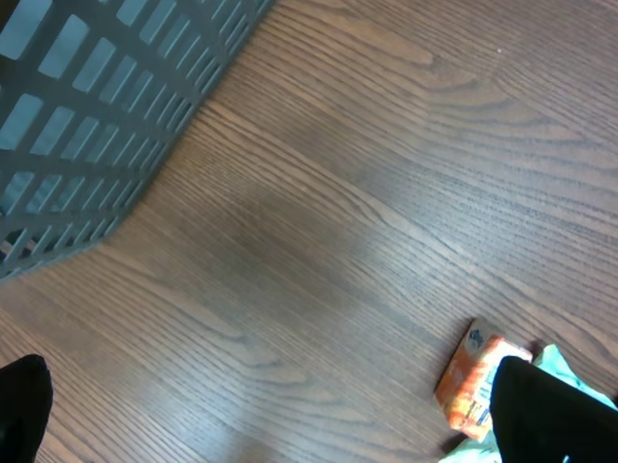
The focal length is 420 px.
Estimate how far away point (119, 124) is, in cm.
24.9
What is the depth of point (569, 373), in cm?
31.0
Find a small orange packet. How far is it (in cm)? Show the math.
Position in the image: (465, 386)
Endpoints: (451, 428), (503, 337)
Size in the image = √((503 − 451)² + (428 − 337)²) = 105 px
Actual size ≈ 7.5 cm
Depth = focal length × actual size / size in the image = 420 × 7.5 / 105 = 30.0 cm
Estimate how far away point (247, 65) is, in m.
0.36
